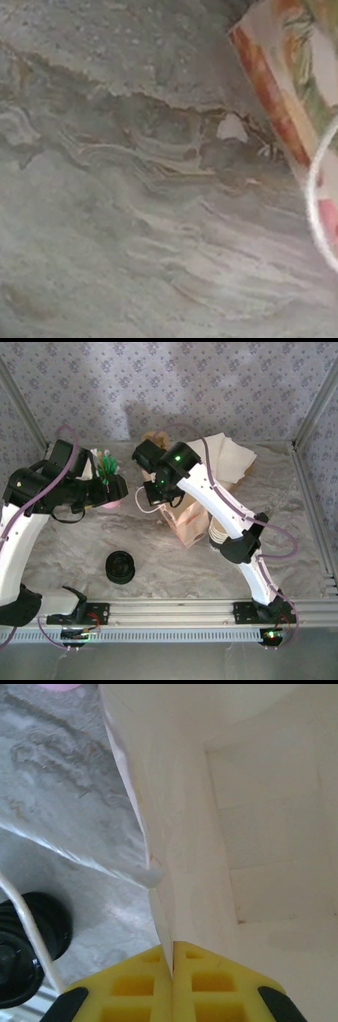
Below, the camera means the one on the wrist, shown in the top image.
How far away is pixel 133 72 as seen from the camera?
0.437 meters

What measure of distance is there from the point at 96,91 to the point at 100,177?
52mm

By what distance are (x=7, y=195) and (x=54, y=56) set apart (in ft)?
0.288

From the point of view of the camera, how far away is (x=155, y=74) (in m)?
0.441

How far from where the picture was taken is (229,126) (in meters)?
0.452

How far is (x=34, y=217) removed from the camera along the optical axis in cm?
41.4

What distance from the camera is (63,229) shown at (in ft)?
1.371

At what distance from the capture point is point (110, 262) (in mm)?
424

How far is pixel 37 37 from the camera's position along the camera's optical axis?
0.423m

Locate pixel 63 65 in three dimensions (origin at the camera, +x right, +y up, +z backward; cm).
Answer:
(-6.2, 6.1, -42.6)

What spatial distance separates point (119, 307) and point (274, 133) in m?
0.154

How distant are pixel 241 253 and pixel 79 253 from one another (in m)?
0.105

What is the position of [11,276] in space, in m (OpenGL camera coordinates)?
(-0.091, -0.063, -0.408)

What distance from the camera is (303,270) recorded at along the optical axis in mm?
459

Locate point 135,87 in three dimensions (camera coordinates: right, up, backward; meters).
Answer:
(-0.020, 0.050, -0.437)

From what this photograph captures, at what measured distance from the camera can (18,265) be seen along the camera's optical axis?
1.343 ft

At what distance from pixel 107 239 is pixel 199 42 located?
14.0cm
